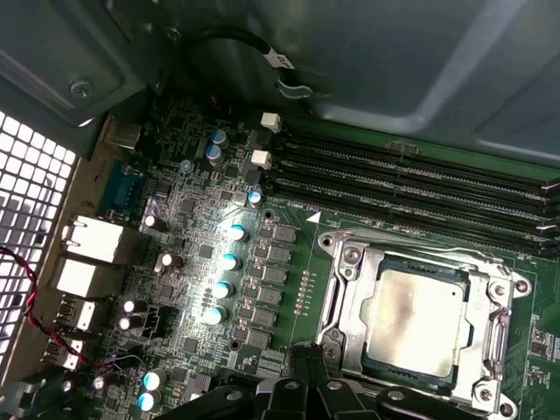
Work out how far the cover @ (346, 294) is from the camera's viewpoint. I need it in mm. The camera is 164 mm from the cover @ (346, 294).
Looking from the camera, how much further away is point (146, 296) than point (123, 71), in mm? Around 43 mm deeper.
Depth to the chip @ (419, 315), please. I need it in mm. Maybe 157 mm.
